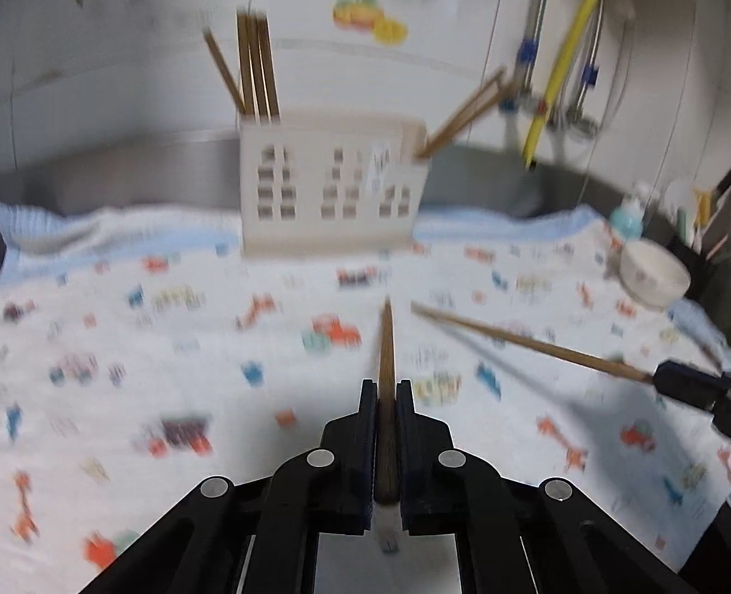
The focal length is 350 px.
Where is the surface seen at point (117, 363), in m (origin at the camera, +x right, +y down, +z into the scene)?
(-0.188, 0.048, 0.207)

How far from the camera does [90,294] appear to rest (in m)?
0.258

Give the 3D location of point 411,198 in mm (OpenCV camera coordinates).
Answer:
(49, -106, 357)

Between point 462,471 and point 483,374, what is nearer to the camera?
point 462,471

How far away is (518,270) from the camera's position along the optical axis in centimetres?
40.0

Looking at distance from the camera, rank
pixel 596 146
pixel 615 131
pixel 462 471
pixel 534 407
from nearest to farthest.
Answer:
pixel 462 471 → pixel 534 407 → pixel 615 131 → pixel 596 146

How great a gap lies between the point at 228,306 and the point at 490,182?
0.431 m

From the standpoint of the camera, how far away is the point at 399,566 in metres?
0.135

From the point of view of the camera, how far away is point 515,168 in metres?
0.502

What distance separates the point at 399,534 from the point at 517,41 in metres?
0.601

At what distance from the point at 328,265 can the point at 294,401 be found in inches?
6.62

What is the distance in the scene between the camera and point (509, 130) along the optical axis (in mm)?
478

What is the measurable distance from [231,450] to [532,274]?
0.380 metres

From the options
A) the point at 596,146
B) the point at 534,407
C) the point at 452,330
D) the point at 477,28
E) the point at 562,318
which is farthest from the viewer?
the point at 596,146

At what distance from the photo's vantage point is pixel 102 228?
313mm

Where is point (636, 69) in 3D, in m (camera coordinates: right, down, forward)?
(0.504, -0.442, 0.392)

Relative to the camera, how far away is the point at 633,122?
444mm

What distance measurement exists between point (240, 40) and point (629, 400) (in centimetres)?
44.3

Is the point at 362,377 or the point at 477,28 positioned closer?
the point at 362,377

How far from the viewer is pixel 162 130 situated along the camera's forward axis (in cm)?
32.2

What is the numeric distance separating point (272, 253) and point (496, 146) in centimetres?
39.1

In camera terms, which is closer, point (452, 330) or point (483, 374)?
point (483, 374)

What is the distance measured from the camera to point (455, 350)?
0.271 metres
